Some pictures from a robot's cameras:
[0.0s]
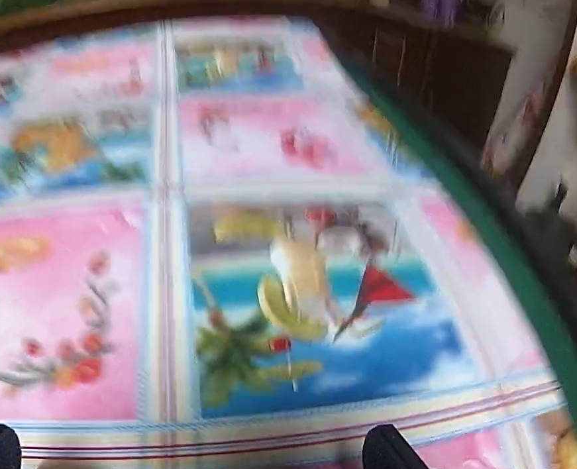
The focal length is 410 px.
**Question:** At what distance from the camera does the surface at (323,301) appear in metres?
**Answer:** 0.183 m

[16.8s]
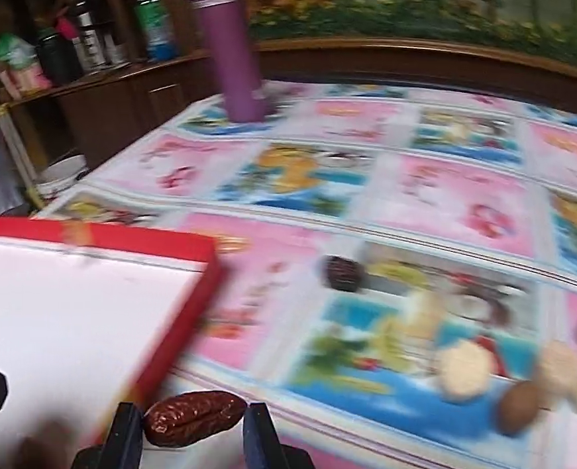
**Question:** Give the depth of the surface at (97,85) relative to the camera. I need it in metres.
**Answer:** 1.372 m

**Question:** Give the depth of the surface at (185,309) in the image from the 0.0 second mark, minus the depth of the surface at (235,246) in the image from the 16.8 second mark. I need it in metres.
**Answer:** -0.119 m

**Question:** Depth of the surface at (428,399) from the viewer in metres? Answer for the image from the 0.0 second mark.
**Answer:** 0.151 m

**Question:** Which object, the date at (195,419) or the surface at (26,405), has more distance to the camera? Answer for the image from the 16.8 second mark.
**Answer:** The surface at (26,405)

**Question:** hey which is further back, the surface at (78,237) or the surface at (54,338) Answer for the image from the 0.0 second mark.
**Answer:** The surface at (78,237)

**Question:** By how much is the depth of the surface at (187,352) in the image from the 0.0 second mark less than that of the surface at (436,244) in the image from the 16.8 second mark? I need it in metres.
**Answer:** 0.116 m

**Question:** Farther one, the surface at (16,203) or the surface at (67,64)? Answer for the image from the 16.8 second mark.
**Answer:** The surface at (16,203)

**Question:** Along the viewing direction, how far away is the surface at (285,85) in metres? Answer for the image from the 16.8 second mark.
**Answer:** 0.646 m

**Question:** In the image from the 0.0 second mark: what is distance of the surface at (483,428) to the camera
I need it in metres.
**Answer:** 0.144 m

